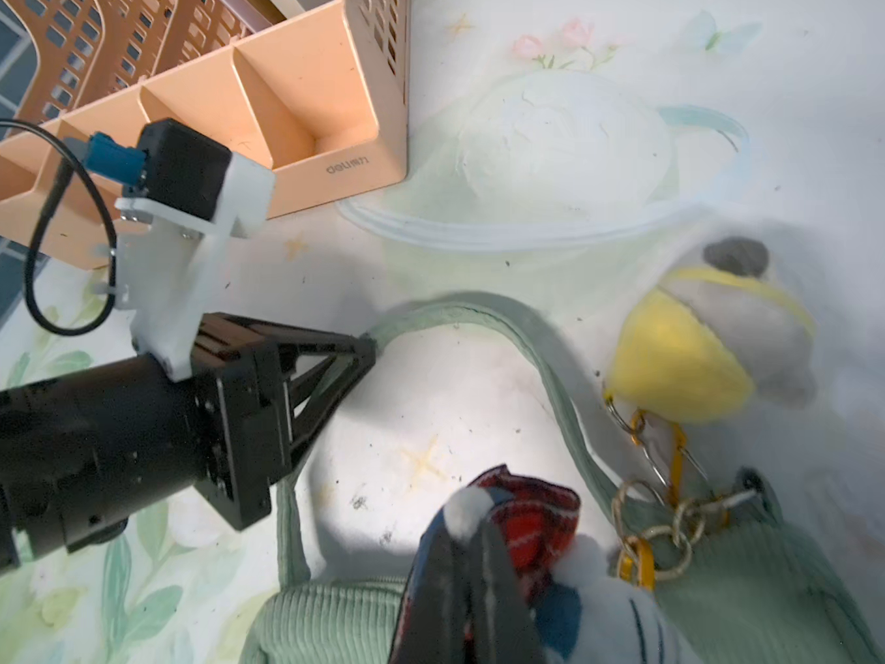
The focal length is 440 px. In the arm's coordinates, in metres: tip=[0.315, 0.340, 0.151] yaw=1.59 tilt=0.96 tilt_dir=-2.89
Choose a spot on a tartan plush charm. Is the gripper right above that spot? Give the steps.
Tartan plush charm: at (535, 518)
Where the gripper would land: (549, 536)
Gap right in the picture ≈ 0.017 m (as if seen from straight overhead; perspective puts the point's pixel left of the landing spot)
Gap up in the picture ≈ 0.005 m
Picture right, in the arm's axes = (cos(yaw), sin(yaw)) = (cos(1.59), sin(1.59)) = (-0.019, 1.000)
Picture up, in the arm's axes = (-sin(yaw), cos(yaw)) = (-1.000, -0.019)
Move = gap right · picture right + gap up · picture up = 0.017 · (-0.019, 1.000) + 0.005 · (-1.000, -0.019) = (-0.005, 0.017) m
Goal = tip + move = (0.315, 0.340) + (-0.005, 0.017) = (0.310, 0.357) m
Length of the move = √((-0.005)² + 0.017²) = 0.018 m
Lined up (within 0.02 m)? 0.018 < 0.02, so yes
